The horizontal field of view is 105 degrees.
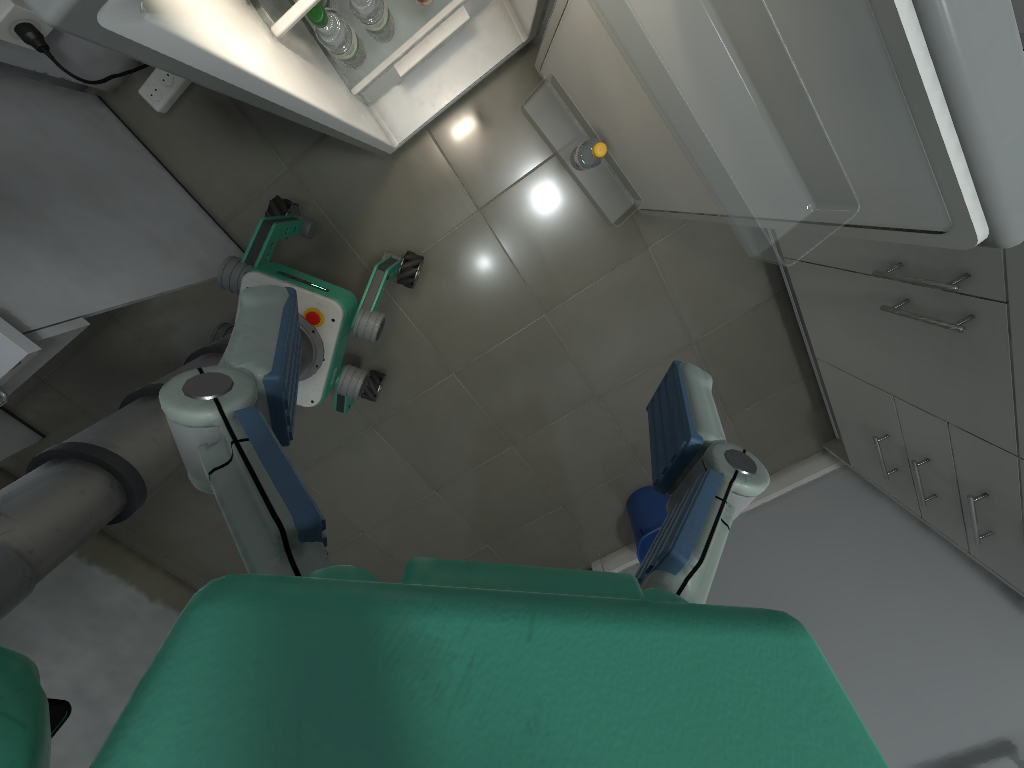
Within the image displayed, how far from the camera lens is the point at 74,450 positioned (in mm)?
469

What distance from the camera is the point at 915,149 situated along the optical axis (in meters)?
0.357

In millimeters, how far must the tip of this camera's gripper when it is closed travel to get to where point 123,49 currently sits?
432

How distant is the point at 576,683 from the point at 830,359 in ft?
5.286

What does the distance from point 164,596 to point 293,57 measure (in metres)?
2.220

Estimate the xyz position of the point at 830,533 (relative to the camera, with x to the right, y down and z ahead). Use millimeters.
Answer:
(1197, 562, 1471)

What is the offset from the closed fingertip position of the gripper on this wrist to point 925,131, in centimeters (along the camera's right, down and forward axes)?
(36.1, -20.9, 21.0)

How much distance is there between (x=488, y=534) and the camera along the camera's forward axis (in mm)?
1826

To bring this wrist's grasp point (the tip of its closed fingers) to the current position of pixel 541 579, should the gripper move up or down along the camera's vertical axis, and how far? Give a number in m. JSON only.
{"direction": "down", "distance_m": 0.033}

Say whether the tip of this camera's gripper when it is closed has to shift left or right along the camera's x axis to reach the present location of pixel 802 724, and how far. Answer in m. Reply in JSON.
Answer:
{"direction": "right", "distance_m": 0.035}

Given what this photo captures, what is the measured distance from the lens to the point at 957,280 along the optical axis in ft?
2.337

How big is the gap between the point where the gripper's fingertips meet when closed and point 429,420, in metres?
1.464

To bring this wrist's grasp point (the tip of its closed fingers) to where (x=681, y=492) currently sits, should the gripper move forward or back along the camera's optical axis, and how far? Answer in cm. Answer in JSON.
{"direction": "back", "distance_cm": 2.3}

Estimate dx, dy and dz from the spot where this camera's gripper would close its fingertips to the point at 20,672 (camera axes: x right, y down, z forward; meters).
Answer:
(-0.352, 0.218, 0.158)

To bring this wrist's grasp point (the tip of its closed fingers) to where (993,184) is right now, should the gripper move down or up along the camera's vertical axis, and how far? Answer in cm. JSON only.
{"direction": "up", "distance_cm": 16.4}

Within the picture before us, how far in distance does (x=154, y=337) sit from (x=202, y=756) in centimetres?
179.9

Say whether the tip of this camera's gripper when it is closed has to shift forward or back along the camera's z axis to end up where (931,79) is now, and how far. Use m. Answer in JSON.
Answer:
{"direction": "forward", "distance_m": 0.184}

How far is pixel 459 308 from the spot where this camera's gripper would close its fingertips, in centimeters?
127.4

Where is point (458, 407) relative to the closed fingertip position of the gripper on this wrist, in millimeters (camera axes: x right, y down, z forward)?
(-203, 100, 1402)

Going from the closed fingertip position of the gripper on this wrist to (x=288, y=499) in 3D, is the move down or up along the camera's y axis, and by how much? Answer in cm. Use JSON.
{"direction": "down", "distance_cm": 2.6}
